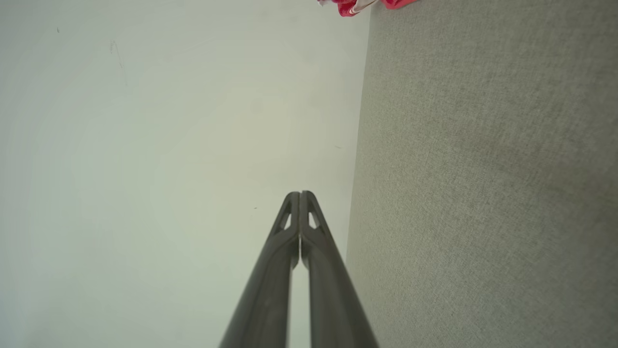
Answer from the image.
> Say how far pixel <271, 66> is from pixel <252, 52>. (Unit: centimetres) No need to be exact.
5
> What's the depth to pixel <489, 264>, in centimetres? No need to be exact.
15
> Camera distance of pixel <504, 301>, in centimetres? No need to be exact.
14
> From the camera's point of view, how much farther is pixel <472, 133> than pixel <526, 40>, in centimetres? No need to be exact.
4
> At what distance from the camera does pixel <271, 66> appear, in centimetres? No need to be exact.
53
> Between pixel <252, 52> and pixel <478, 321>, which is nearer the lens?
pixel <478, 321>
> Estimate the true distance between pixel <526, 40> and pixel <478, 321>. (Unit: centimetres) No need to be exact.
17
